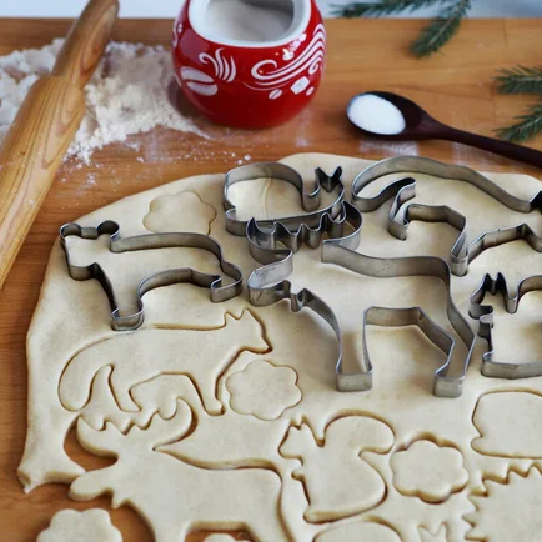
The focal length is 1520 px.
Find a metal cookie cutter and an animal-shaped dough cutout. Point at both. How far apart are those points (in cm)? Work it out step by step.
Metal cookie cutter: at (450, 214), depth ≈ 70.0 cm
Animal-shaped dough cutout: at (161, 360), depth ≈ 65.3 cm
Gap in the image plane ≈ 14.3 cm
Depth gap = 70.0 - 65.3 = 4.7 cm
Straight-line distance = √(gap in the image plane² + depth gap²) = √(14.3² + 4.7²) = 15.1 cm
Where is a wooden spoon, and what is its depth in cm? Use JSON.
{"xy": [442, 131], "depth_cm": 74.3}
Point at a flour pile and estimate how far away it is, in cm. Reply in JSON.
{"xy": [105, 94], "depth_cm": 76.0}
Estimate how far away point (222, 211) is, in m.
0.71
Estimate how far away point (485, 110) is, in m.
0.77
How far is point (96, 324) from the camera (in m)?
0.66
